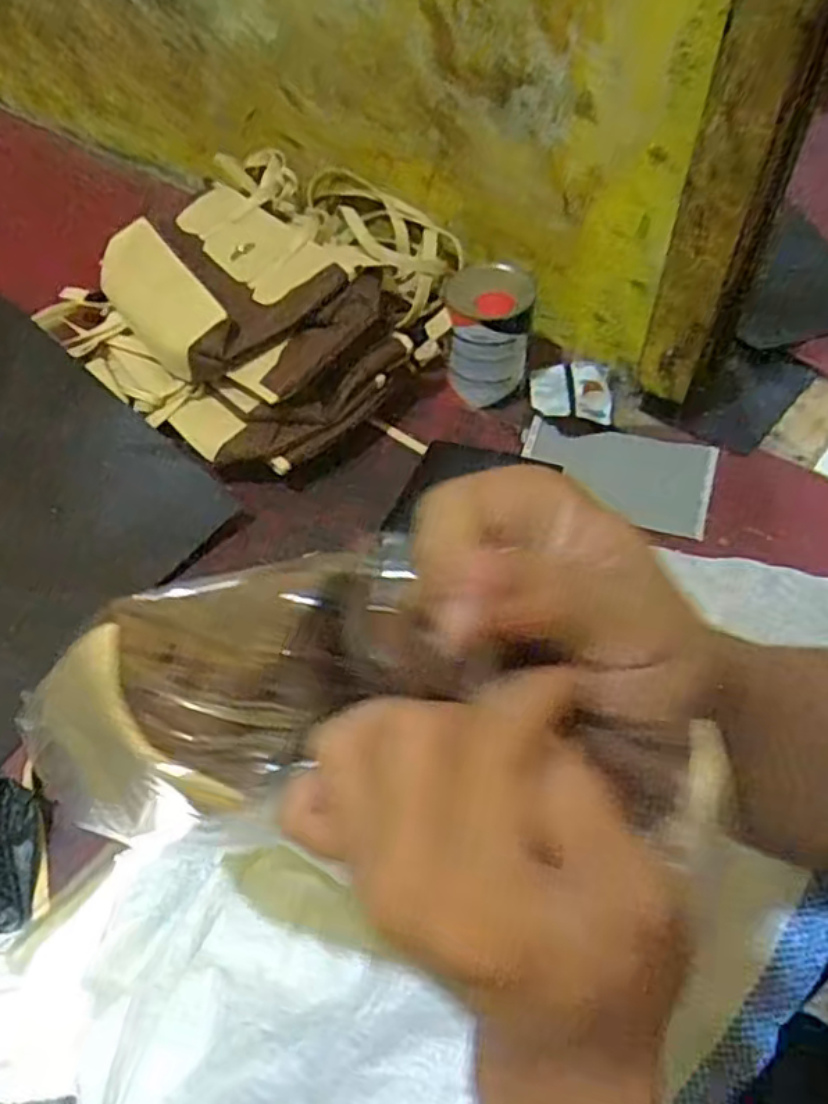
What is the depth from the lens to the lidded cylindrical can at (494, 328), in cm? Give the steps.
Edge pixels: (488, 263), (488, 409)
True size across the view ≈ 16.6 cm
Size in pixels = 409 − 263 = 146 px
Focal length ≈ 830 px
Depth = focal length × true size / size in pixels = 830 × 16.6 / 146 = 94.4 cm
